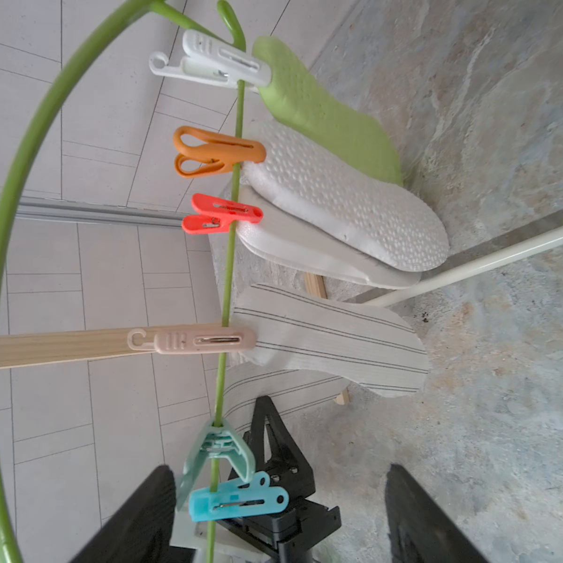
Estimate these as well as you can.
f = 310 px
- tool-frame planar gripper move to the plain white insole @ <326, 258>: 3.8 cm to the right, 0.5 cm up
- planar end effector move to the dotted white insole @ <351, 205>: 5.6 cm to the right, 4.0 cm up
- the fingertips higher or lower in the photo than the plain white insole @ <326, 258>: lower
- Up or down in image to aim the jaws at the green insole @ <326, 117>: up
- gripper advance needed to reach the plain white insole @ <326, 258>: 16.7 cm
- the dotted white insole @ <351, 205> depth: 23.9 cm
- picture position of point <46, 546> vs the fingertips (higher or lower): lower
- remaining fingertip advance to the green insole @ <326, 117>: 23.1 cm
